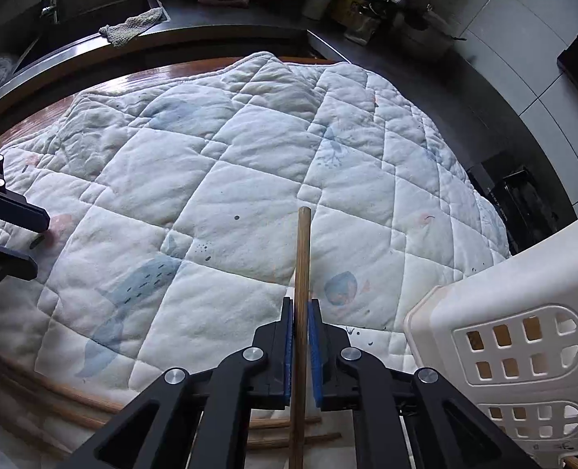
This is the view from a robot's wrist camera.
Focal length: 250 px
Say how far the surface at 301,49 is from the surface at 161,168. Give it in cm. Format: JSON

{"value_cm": 50.4}

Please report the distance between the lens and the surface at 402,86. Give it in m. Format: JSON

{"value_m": 0.409}

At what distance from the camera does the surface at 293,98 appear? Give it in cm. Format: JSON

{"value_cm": 22.2}

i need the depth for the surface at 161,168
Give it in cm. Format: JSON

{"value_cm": 15.4}

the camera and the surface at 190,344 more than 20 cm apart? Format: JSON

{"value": false}

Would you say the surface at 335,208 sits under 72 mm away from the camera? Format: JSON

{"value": false}

